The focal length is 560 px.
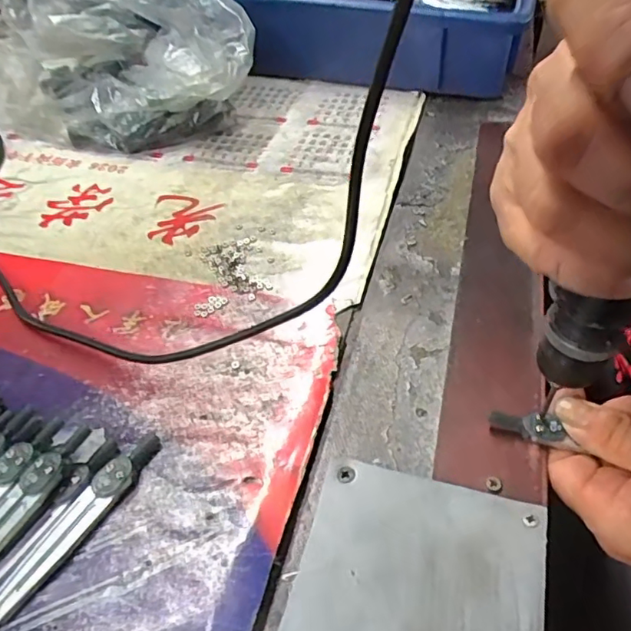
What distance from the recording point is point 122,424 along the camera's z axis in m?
0.288

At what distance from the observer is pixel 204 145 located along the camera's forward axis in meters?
0.455

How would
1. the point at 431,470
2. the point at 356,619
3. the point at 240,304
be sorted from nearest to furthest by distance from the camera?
the point at 356,619 → the point at 431,470 → the point at 240,304

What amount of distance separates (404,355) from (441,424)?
1.83 inches

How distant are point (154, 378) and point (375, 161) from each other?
230 mm

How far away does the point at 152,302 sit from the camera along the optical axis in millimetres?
341

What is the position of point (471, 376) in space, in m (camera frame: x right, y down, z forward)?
(0.082, 0.032, 0.288)

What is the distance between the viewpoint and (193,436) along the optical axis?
10.94 inches

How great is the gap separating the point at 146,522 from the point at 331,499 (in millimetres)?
82

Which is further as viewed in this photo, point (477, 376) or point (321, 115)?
point (321, 115)

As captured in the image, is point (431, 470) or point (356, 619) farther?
point (431, 470)

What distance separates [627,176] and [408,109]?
37.1 centimetres

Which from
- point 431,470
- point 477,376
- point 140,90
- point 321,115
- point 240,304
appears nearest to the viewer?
point 431,470

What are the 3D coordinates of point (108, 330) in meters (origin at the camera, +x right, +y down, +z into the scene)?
(-0.119, 0.008, 0.329)

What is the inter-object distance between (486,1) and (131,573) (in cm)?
60.3

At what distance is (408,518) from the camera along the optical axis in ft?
0.774

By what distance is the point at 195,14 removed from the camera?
0.456m

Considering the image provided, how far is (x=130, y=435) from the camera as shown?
0.925ft

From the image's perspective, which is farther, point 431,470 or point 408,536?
point 431,470

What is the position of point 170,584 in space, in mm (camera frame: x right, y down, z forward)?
(-59, 109, 234)

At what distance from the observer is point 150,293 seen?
1.135 feet

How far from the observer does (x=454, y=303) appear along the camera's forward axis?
324 mm

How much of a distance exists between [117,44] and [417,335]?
1.195 feet
